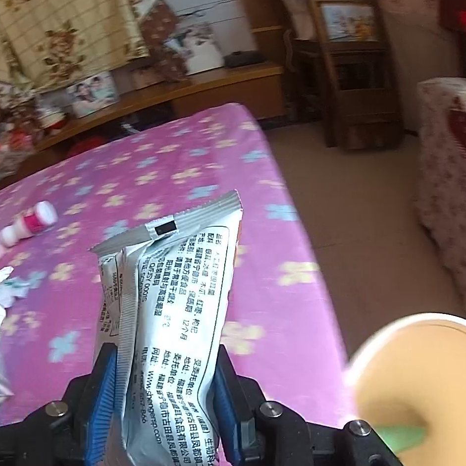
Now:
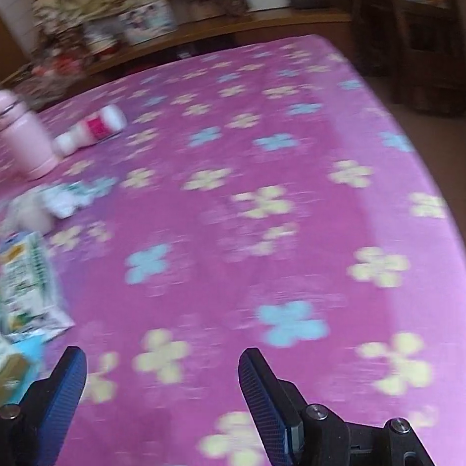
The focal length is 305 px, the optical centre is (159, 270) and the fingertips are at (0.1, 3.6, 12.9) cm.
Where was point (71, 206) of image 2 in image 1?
[10, 298]
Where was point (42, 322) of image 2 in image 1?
out of view
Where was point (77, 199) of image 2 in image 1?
[14, 292]
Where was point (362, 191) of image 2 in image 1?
[235, 271]
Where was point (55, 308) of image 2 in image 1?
out of view
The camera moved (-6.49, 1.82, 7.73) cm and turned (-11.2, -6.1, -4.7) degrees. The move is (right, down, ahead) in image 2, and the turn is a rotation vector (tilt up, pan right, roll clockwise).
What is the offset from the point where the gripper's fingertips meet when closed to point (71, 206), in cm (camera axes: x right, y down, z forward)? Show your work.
Same point in image 1: (10, 298)
Lens distortion: too large to triangulate
Depth ≈ 33.0 cm
Right of the camera ≈ -10.0 cm
Down from the camera ≈ -7.3 cm
Offset = (right, down, depth) − fingertips = (-10.0, -7.3, 33.0) − (0.1, 3.6, 12.9) = (-10.1, -10.9, 20.1) cm
Between the fingers? no
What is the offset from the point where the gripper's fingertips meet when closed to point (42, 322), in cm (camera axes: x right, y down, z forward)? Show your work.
Same point in image 1: out of view, so can't triangulate
Depth ≈ 23.3 cm
Right of the camera ≈ -9.5 cm
Down from the camera ≈ 4.2 cm
Offset = (right, down, depth) − fingertips = (-9.5, 4.2, 23.3) − (0.1, 3.6, 12.9) = (-9.6, 0.6, 10.4) cm
Between the fingers? no
